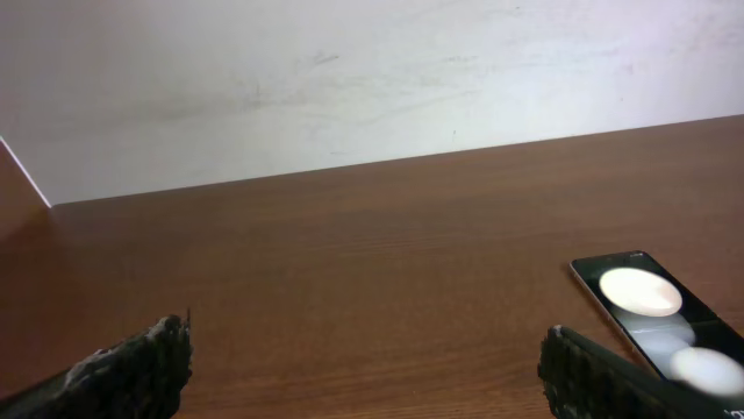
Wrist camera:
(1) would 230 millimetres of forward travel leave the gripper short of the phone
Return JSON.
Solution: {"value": false}
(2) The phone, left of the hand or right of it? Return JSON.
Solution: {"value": "right"}
